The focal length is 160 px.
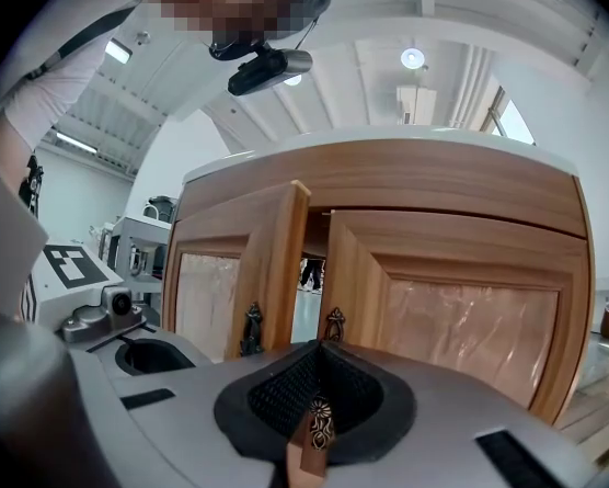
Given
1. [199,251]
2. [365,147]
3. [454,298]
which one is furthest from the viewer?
[199,251]

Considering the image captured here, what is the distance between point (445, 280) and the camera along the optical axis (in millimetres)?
102

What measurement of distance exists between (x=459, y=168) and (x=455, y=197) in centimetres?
3.3

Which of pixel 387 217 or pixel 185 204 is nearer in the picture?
pixel 387 217

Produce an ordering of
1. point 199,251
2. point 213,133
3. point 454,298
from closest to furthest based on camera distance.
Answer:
point 454,298, point 199,251, point 213,133

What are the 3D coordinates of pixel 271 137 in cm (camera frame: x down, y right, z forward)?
(-503.1, -163.7, 721.4)

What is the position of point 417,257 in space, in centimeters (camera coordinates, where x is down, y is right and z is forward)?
(0.9, 8.8, 11.2)

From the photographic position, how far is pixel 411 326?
108 mm

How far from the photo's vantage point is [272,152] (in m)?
0.201

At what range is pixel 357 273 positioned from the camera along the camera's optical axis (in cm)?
12.9

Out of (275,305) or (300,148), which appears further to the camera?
(300,148)

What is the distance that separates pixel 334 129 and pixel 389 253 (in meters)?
0.152

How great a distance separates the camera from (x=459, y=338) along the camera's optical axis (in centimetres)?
8.7

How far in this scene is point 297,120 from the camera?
6173 mm

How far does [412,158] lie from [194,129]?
4619 millimetres

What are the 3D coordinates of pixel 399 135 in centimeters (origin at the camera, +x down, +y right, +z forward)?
(-11.2, 9.2, 13.7)

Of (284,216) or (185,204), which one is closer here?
(284,216)

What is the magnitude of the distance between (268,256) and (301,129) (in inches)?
325.56

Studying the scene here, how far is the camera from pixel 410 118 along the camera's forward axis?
363.3cm

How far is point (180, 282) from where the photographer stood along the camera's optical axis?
23.0 centimetres

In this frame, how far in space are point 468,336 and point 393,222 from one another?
0.379 feet

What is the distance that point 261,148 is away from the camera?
21.3 centimetres

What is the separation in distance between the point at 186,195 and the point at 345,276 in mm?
314
